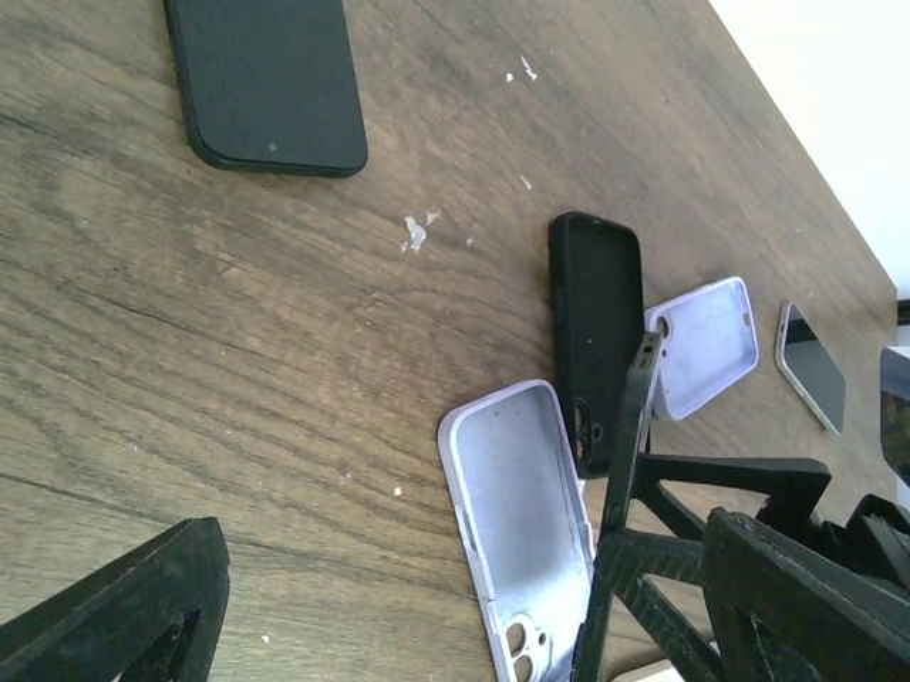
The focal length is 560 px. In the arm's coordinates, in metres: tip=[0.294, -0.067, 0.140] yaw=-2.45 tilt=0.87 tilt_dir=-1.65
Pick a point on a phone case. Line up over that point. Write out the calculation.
Phone case: at (595, 255)
Going straight down, the gripper lands at: (227, 490)
Gap right in the picture: about 0.206 m
Gap up in the picture: about 0.124 m
Picture right, in the arm's axes = (cos(yaw), sin(yaw)) = (cos(-2.45), sin(-2.45)) = (-0.770, -0.638)
Picture up, in the arm's axes = (-sin(yaw), cos(yaw)) = (0.638, -0.770)
Move = gap right * picture right + gap up * picture up = 0.206 * (-0.770, -0.638) + 0.124 * (0.638, -0.770) = (-0.080, -0.227) m
Goal = tip + move = (0.294, -0.067) + (-0.080, -0.227) = (0.214, -0.294) m
Distance to move = sqrt((-0.080)^2 + (-0.227)^2) = 0.241 m
Already lined up (within 0.02 m)? 0.241 >= 0.02, so no
